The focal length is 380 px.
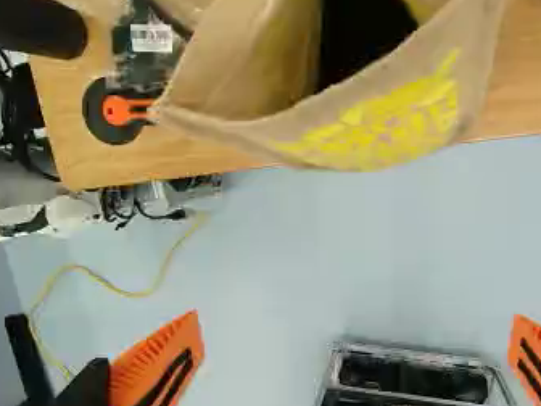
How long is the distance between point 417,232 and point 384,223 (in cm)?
11.5

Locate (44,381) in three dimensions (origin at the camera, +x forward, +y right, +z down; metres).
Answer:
(1.713, -0.904, 0.732)

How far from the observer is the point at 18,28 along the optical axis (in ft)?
1.705

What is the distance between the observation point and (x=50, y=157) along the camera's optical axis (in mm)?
923

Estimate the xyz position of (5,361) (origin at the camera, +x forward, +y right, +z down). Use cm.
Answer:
(180.2, -109.1, 67.5)

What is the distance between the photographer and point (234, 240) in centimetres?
137.9

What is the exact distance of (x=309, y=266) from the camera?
1305 millimetres

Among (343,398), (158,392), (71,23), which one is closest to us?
(158,392)

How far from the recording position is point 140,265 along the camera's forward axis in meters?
1.513

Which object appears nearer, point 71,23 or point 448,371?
point 71,23

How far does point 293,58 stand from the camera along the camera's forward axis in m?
0.304

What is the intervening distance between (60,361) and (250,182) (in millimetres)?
1118

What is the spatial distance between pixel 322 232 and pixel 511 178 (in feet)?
2.046

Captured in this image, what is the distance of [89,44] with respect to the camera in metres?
0.624

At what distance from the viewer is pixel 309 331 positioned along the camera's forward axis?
52.58 inches

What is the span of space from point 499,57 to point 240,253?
106.9 cm

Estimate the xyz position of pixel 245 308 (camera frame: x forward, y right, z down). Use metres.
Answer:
(1.404, -0.086, 0.383)

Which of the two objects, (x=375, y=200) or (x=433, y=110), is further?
(x=375, y=200)

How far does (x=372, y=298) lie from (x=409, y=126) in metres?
1.048

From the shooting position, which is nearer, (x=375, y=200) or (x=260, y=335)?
(x=375, y=200)

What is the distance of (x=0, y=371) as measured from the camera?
1.821 metres

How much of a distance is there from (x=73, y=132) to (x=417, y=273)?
3.260 feet

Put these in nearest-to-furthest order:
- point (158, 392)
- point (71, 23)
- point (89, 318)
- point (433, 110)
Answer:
point (158, 392) < point (433, 110) < point (71, 23) < point (89, 318)
